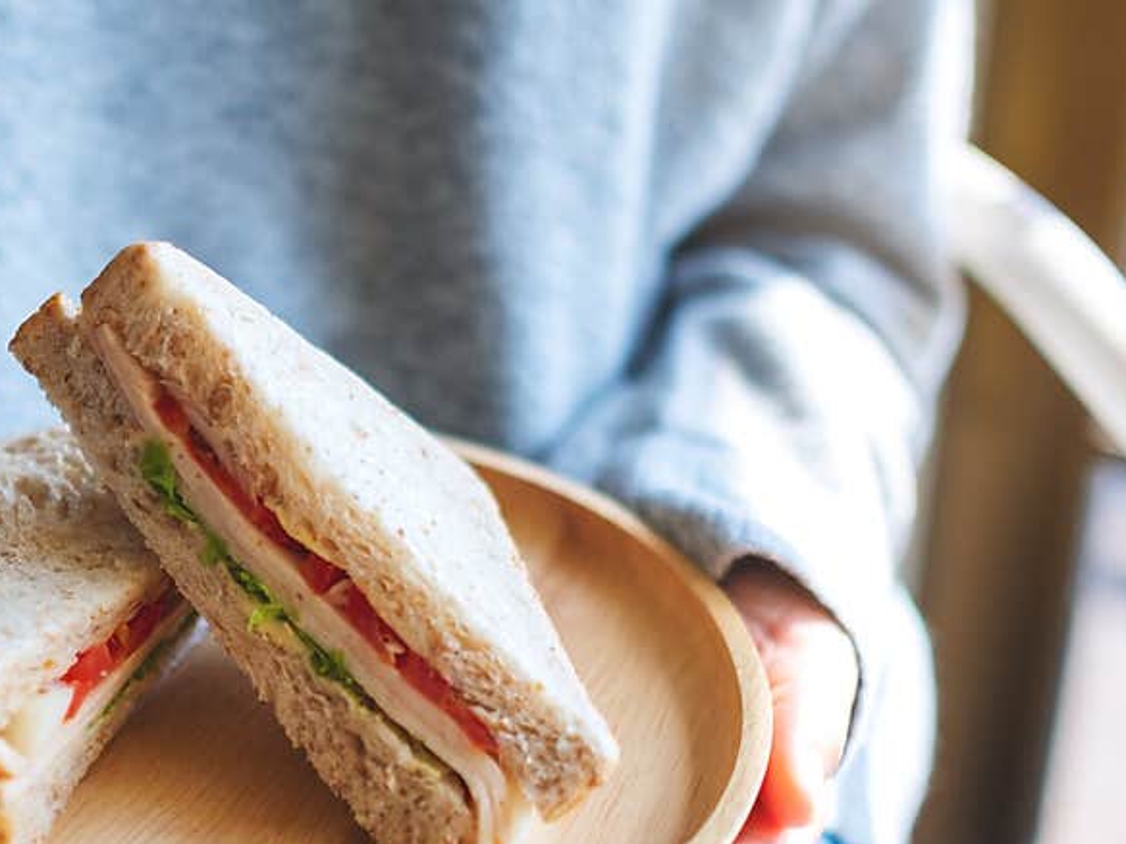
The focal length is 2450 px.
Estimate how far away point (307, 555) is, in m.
0.535
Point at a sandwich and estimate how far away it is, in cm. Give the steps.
Pixel: (328, 555)
Edge pixels: (97, 278), (542, 816)
Size in the image = √((542 - 97)² + (816 - 278)²) = 698 px
Physical size ≈ 15.2 cm
Distance = focal length × physical size / size in the image = 2450 × 15.2 / 698 = 53.4 cm
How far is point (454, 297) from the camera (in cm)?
66.6
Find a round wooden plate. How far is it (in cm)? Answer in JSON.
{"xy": [247, 817], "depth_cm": 53.5}
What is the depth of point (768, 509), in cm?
59.7
